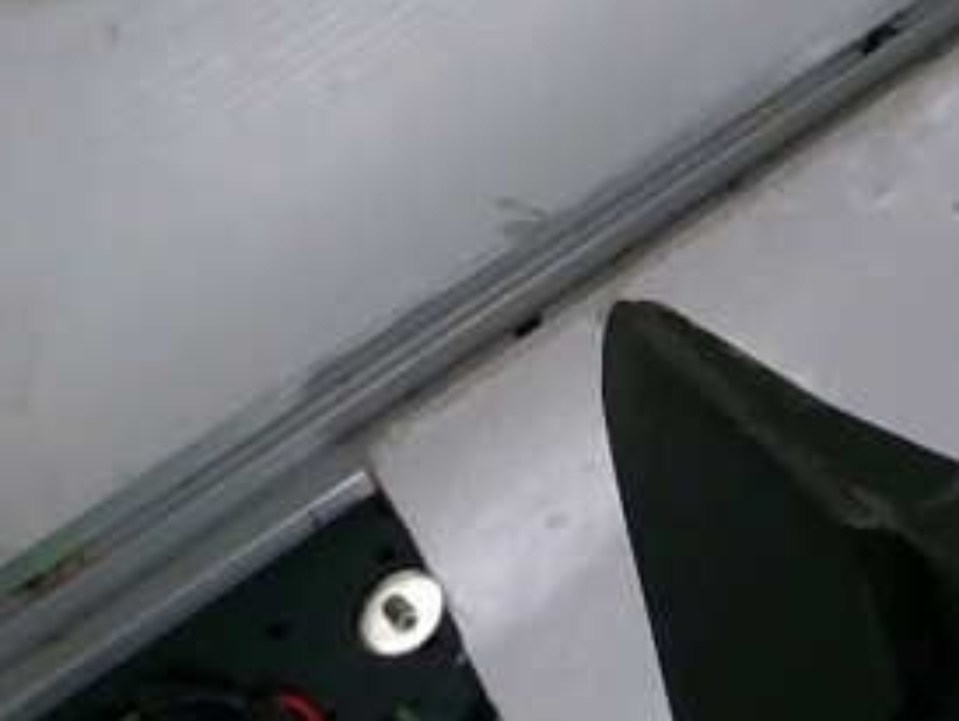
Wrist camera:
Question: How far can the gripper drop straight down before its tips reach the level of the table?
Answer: approximately 20.0 centimetres

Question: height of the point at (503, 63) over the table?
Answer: approximately 0.0 centimetres

